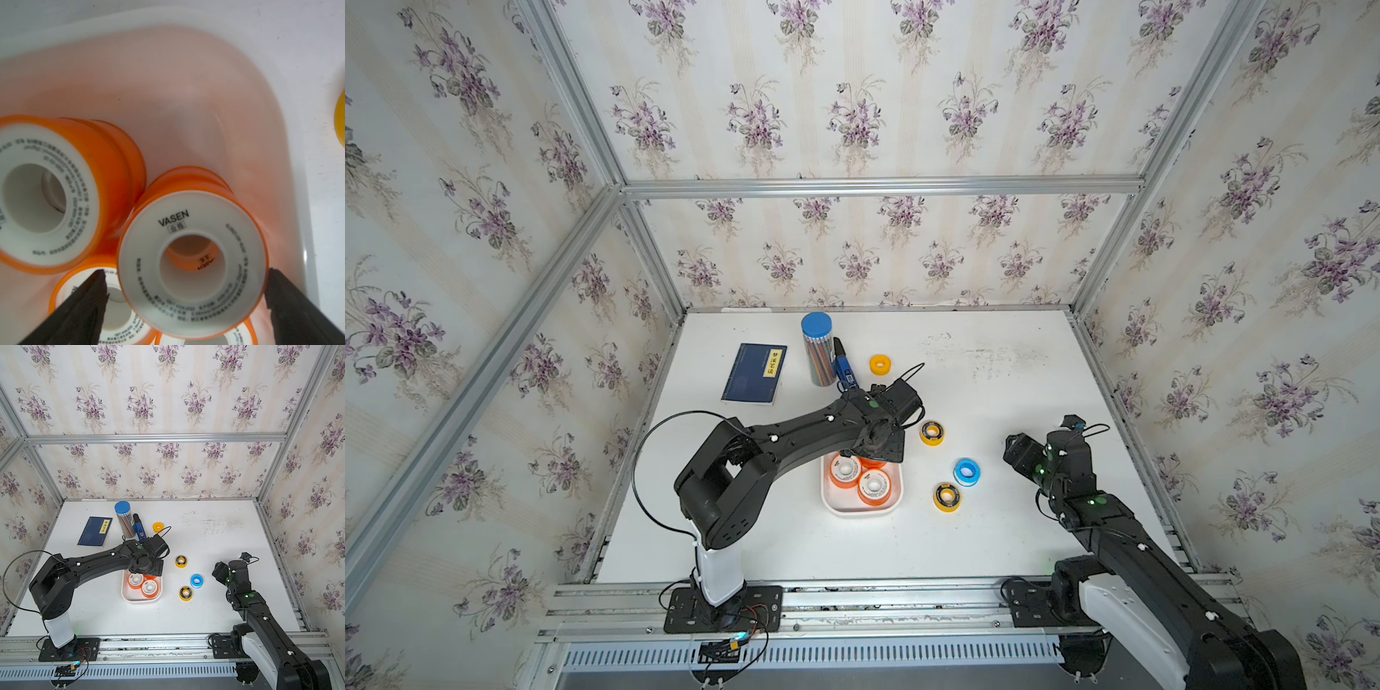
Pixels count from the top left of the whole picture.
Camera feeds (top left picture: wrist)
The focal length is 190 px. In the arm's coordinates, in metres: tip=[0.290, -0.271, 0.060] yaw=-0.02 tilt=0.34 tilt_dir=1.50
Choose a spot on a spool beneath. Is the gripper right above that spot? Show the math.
Spool beneath: pixel (128, 322)
Going straight down, the gripper lands at: (191, 232)
Offset right in the picture ≈ -0.042 m
Offset up in the picture ≈ -0.047 m
Picture right, in the arm's axes = (cos(yaw), sin(yaw)) = (cos(-0.02), sin(-0.02)) = (1.000, -0.020)
Picture up, in the arm's axes = (-sin(yaw), cos(yaw)) = (0.020, 1.000)
Move = offset right × picture right + offset up × picture up = -0.042 × (1.000, -0.020) + (-0.047) × (0.020, 1.000) = (-0.043, -0.046) m
Target = tip + move = (0.290, -0.271) + (-0.043, -0.046) = (0.247, -0.317) m
Length of the move = √((-0.043)² + (-0.046)²) = 0.063 m
Lined up (within 0.02 m)? 0.063 ≥ 0.02, so no
